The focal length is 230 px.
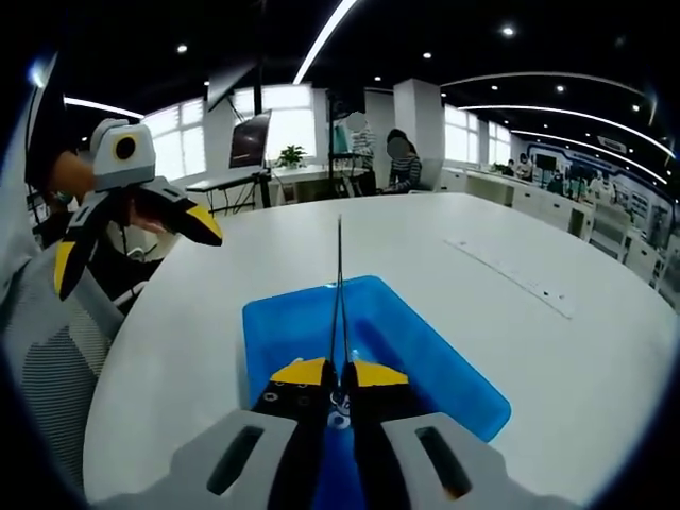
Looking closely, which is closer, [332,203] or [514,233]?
[514,233]

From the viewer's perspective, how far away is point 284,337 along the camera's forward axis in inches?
7.39

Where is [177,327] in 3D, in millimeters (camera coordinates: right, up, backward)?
(-192, -80, -204)

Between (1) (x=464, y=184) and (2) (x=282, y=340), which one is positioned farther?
(1) (x=464, y=184)

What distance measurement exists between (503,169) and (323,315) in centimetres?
560.2

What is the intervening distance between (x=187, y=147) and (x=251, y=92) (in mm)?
1618

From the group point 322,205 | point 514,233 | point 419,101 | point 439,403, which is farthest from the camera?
point 419,101

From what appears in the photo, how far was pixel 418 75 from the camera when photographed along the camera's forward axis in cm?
303.2

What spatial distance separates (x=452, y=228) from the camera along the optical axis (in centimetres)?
48.3

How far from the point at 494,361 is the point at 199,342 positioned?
0.960ft

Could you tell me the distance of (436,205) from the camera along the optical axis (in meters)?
0.696

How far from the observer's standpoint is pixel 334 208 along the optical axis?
661 millimetres

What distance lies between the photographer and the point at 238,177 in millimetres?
688

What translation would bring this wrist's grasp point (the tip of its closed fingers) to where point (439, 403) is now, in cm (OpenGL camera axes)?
(6.5, -4.0, 0.2)

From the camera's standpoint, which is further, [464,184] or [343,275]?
[464,184]

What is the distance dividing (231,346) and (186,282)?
7.17 inches

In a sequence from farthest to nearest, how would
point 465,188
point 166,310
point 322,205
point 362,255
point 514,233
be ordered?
1. point 465,188
2. point 322,205
3. point 514,233
4. point 362,255
5. point 166,310

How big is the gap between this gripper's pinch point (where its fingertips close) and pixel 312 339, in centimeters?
7.9

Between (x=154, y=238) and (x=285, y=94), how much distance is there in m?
3.470

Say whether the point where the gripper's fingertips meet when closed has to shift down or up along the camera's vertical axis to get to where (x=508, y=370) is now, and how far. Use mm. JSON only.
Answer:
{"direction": "down", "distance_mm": 39}

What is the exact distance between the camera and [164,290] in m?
0.271

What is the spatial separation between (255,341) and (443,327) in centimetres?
17.9

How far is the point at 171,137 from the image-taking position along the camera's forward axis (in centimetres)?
298.1

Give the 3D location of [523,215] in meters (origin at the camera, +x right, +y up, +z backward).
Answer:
(0.721, 0.176, -0.660)

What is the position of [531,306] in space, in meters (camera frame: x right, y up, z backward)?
(0.254, -0.063, -0.214)

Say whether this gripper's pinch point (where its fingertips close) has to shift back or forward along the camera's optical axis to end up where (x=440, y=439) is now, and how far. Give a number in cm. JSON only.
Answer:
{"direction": "back", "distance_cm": 8.1}

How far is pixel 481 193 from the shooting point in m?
2.634
